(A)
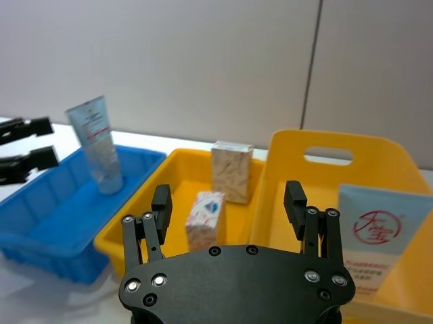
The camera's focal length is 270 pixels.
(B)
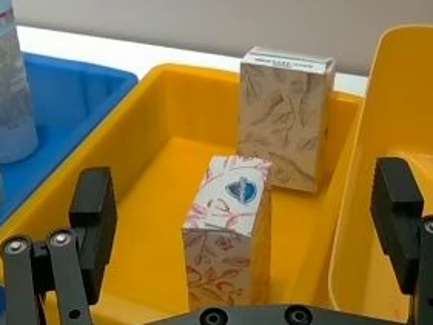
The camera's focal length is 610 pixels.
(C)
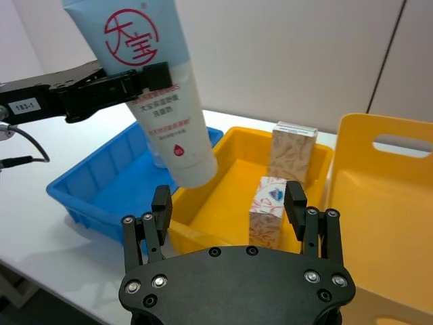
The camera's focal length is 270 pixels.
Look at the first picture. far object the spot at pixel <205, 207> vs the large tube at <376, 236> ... spot at pixel <205, 207>
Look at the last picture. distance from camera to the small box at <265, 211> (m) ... 0.26
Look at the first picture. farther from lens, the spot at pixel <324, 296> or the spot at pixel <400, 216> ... spot at pixel <400, 216>
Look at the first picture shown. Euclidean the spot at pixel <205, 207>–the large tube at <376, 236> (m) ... 0.17
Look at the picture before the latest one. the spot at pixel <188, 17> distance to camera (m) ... 0.60
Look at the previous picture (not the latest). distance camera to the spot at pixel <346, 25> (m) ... 0.55
